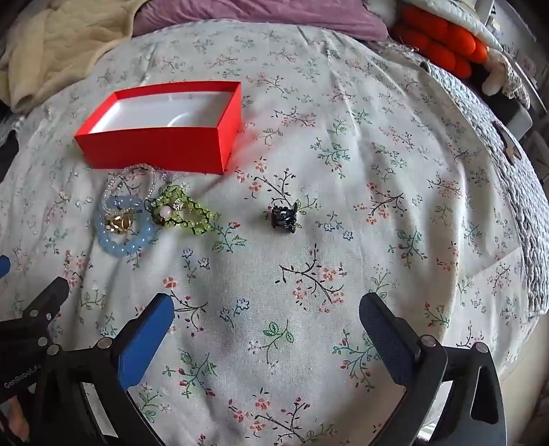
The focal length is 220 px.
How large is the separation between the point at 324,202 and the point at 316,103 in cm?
17.5

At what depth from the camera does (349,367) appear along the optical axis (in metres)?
0.137

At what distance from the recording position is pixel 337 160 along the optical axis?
23.2cm

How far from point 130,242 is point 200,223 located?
0.069 metres

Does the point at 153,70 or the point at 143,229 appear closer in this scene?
the point at 143,229

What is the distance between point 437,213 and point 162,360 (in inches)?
11.93

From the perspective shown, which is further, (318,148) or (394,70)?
(394,70)

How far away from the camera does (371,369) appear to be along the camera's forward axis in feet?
0.446

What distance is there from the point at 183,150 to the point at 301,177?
117mm

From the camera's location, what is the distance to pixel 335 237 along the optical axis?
0.617 ft

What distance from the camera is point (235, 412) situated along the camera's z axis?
11.5 cm

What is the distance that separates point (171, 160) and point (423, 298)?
271 mm

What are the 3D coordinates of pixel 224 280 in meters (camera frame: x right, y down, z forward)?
(-0.039, 0.044, 0.164)

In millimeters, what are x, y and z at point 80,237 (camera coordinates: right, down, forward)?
(-198, 13, 159)

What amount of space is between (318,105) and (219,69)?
0.613 feet

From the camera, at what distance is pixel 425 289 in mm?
160

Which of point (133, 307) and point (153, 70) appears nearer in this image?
point (133, 307)

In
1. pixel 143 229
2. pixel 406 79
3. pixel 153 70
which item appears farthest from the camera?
pixel 406 79

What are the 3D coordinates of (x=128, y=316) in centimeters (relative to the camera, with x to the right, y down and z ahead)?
(-11.7, 7.3, 13.6)

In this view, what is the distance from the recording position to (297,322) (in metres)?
0.153

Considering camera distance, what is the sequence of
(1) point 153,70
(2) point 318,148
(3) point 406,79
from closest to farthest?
(2) point 318,148 < (1) point 153,70 < (3) point 406,79

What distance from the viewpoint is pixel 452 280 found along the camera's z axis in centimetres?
15.0

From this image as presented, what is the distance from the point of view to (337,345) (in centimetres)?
14.6
